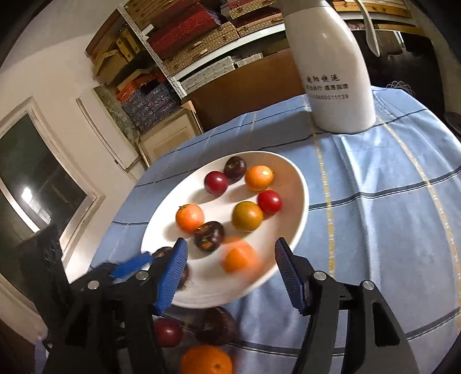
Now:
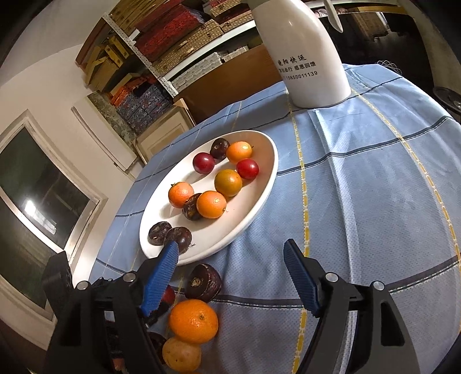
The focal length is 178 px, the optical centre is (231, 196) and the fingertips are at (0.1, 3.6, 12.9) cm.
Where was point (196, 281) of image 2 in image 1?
[209, 325]
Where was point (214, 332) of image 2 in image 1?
out of view
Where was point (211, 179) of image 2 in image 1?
[225, 203]
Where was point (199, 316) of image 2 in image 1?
[215, 365]
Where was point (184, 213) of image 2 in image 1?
[196, 242]
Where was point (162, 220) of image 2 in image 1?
[167, 244]
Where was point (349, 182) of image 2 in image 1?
[377, 229]
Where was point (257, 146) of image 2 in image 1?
[279, 172]
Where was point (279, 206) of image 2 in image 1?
[303, 249]
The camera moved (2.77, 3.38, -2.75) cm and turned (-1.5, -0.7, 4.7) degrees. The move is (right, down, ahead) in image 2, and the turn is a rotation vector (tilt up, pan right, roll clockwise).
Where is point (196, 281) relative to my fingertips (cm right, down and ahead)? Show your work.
Same point in image 1: (209, 325)
Lens distortion: too large to triangulate
Depth ≈ 17.2 cm
Right of the camera ≈ -3.8 cm
Down from the camera ≈ 9.1 cm
From the fingertips = (right, down, depth) − fingertips = (-3.8, 9.1, 17.2) − (0.1, 3.6, 12.9) = (-3.9, 5.5, 4.3) cm
Between the fingers? no
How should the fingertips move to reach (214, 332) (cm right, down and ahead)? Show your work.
Same point in image 1: out of view, so can't triangulate
Depth ≈ 12.7 cm
Right of the camera ≈ -1.6 cm
Down from the camera ≈ 12.5 cm
From the fingertips = (right, down, depth) − fingertips = (-1.6, 12.5, 12.7) − (0.1, 3.6, 12.9) = (-1.7, 8.9, -0.2) cm
Between the fingers? no
